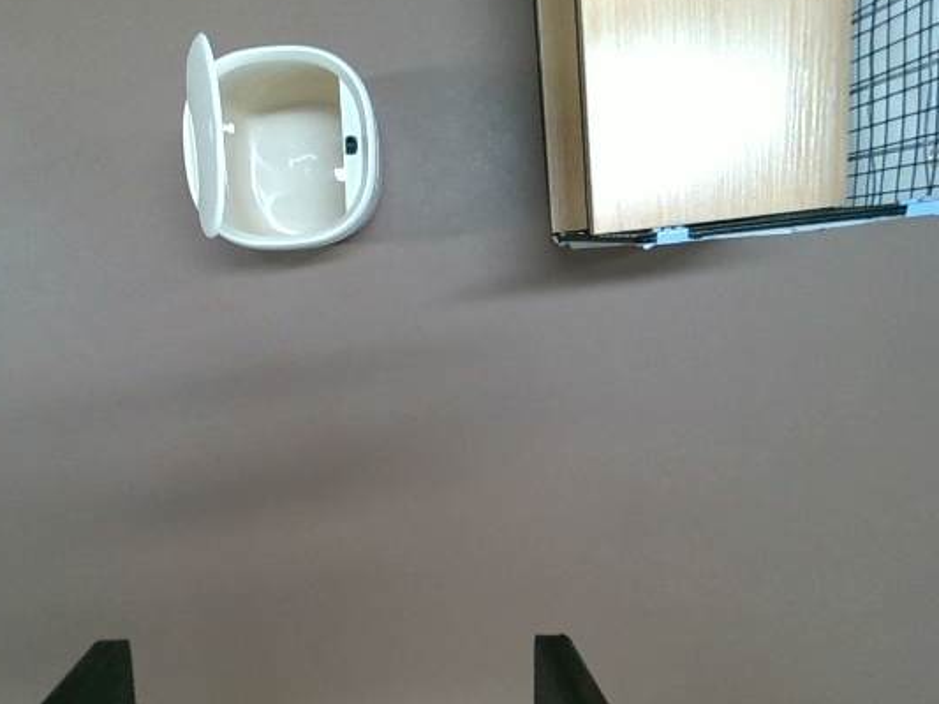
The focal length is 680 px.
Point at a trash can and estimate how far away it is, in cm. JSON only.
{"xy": [284, 145], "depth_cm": 58.3}
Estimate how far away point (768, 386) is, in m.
0.603
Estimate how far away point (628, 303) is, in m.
0.595
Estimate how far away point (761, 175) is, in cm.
41.3
